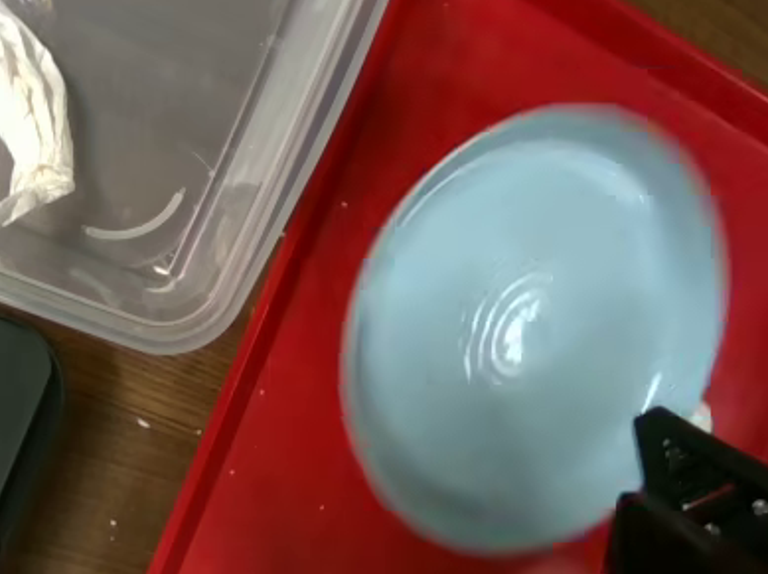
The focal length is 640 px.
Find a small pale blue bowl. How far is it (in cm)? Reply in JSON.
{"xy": [539, 310], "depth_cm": 28.9}
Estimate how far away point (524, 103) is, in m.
0.282
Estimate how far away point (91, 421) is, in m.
0.252
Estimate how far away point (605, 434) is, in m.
0.304
